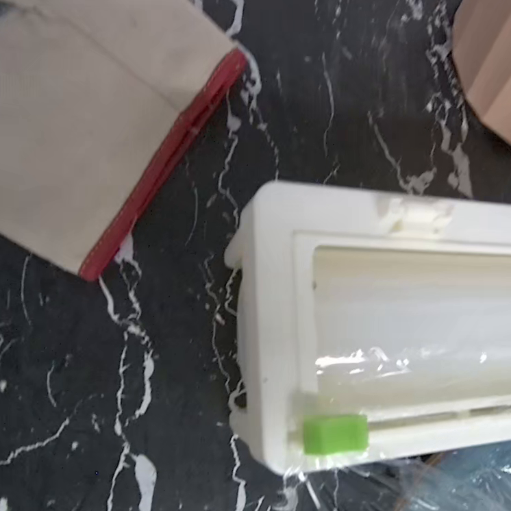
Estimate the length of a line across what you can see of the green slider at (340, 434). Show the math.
Real size ~ 2.1 cm
Opposite edges: (302, 436), (367, 433)
Size in pixels = sqrt((367 - 302)**2 + (436 - 433)**2) = 65 px
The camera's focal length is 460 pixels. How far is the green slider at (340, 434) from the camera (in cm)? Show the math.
Depth = focal length * real size / size in pixels = 460 * 2.1 / 65 = 14.9 cm
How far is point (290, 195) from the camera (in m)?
0.157
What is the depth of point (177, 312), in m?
0.214
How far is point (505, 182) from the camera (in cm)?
29.2
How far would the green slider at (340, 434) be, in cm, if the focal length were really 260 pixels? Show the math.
Depth = focal length * real size / size in pixels = 260 * 2.1 / 65 = 8.4 cm
